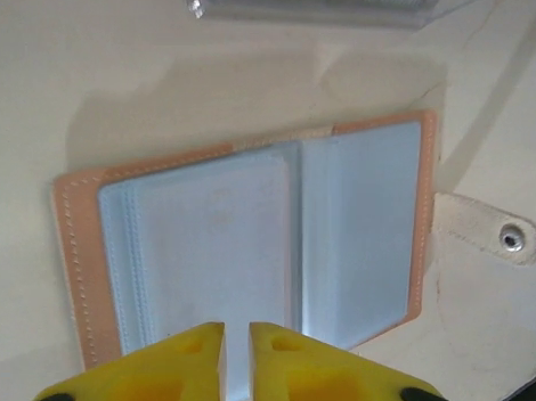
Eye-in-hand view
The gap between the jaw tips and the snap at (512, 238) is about 15.2 centimeters.
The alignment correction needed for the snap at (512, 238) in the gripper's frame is 11.8 centimeters right and 3.3 centimeters down.
